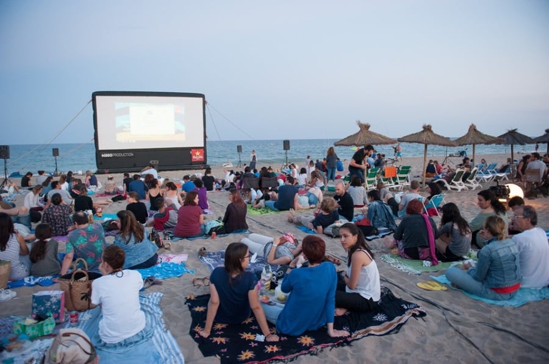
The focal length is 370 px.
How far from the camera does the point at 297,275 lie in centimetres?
290

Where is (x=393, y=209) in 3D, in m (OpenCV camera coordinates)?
(2.50, 0.59, 7.73)

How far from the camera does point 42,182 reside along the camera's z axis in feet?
37.2

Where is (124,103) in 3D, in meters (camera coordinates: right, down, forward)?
(-5.86, -3.06, 14.28)

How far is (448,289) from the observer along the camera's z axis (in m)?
4.00

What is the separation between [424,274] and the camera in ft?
14.7

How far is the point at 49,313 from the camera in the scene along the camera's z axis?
3.22 metres

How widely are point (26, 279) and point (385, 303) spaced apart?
4.02 metres

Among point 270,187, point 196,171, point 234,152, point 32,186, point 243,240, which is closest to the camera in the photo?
point 243,240

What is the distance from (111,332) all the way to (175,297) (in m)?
1.12

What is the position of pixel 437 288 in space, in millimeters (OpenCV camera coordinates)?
(1774, 1168, 3998)

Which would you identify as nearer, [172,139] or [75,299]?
[75,299]

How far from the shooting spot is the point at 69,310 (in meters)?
3.46

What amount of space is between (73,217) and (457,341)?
4165 mm

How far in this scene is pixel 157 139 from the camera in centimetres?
1505

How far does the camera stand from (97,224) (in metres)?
4.62

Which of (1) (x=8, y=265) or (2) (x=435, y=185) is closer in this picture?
(1) (x=8, y=265)

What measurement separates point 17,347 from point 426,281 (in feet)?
13.1

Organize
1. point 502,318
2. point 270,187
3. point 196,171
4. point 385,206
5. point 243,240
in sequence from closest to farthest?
point 502,318 < point 243,240 < point 385,206 < point 270,187 < point 196,171

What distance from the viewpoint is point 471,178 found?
11.3 metres

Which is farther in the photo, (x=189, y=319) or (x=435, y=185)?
(x=435, y=185)

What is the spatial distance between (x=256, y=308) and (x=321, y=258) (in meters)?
0.66

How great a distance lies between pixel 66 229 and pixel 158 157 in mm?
9207
